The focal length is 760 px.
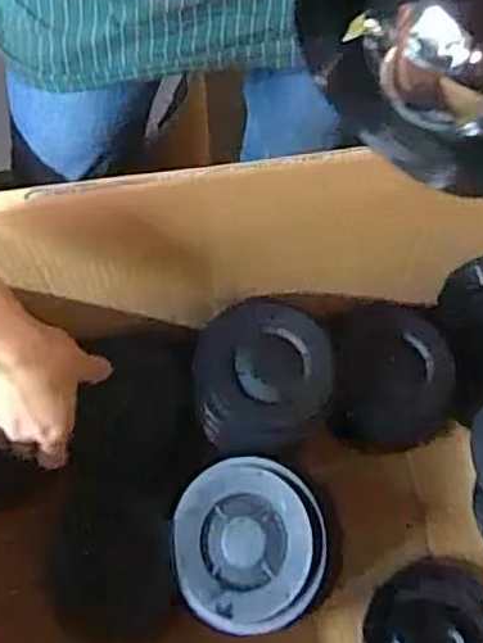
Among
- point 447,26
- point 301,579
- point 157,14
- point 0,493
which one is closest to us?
point 447,26

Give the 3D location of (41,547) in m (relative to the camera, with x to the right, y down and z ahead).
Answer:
(-0.179, 0.198, 0.711)

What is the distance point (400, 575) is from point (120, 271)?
1.256 ft

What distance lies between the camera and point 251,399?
652mm

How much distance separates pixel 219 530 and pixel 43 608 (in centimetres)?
18.4

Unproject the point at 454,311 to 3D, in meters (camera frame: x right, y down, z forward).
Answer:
(0.202, -0.012, 0.733)

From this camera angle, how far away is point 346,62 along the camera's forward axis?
38.1cm

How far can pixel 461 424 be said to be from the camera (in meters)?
0.737

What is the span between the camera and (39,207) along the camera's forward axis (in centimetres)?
52.4

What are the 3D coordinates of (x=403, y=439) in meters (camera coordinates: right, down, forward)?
(0.155, 0.109, 0.753)

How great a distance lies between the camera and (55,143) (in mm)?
646

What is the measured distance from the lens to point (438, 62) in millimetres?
343

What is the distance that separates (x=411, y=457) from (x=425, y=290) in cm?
16.1

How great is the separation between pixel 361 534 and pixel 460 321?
8.66 inches

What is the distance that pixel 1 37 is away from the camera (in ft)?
1.966

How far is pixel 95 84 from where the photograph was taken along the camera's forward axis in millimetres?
595

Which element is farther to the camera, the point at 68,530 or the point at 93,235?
the point at 68,530

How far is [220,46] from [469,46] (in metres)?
0.277

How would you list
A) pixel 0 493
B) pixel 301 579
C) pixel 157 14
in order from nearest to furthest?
1. pixel 157 14
2. pixel 301 579
3. pixel 0 493

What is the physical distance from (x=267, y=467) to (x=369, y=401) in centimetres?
16.4

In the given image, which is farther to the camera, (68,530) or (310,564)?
(68,530)

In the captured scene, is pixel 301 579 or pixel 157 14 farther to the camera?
pixel 301 579

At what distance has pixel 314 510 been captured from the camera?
0.611m
